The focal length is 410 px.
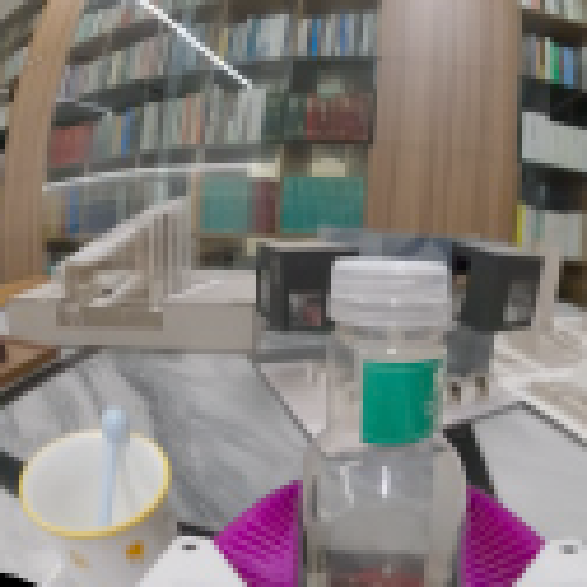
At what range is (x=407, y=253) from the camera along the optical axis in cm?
43.3

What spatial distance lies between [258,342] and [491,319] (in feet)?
1.317

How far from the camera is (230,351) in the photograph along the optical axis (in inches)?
26.36

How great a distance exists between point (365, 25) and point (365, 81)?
340 mm

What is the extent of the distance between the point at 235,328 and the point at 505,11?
2.235m

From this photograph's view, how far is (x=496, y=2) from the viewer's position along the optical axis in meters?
1.613

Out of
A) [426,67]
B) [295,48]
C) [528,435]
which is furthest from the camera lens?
[295,48]

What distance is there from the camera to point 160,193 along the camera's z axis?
7.369 feet

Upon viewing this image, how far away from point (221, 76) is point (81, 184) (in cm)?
114.2

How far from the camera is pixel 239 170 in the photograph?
6.938 ft

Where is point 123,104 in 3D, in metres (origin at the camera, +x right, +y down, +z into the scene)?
(-1.139, -1.192, 2.217)

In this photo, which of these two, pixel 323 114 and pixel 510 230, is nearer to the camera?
pixel 510 230

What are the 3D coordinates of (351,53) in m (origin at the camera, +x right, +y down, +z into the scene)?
(0.239, -1.271, 1.866)

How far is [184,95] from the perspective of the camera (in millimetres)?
2125

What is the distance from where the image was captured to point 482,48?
169.4 centimetres

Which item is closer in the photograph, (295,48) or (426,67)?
(426,67)

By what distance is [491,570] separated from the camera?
7.8 cm

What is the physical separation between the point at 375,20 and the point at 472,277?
2019 millimetres

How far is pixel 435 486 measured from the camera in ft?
0.340

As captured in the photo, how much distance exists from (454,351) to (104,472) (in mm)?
406

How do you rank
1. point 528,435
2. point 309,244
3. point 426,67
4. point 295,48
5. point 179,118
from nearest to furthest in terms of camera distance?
point 528,435
point 309,244
point 426,67
point 295,48
point 179,118

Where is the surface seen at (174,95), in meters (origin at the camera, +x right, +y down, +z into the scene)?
(-0.753, -1.161, 2.131)

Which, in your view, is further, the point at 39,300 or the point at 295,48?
the point at 295,48
